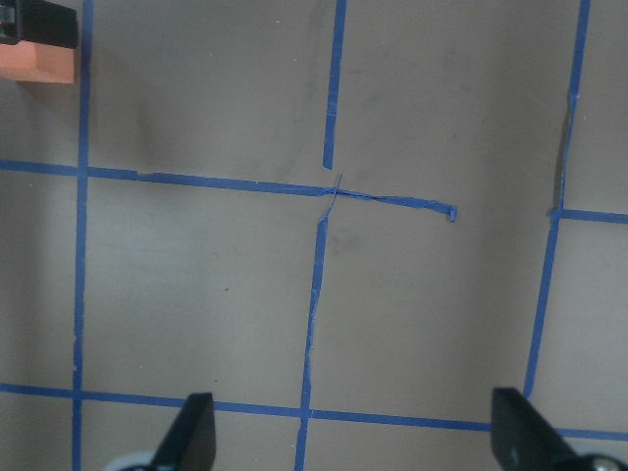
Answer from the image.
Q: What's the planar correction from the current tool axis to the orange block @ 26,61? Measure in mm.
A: left: 258 mm, up: 182 mm
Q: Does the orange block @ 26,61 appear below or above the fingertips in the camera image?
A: above
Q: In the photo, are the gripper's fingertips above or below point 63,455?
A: above
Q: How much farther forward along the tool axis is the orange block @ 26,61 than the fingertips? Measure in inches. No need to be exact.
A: 9 in
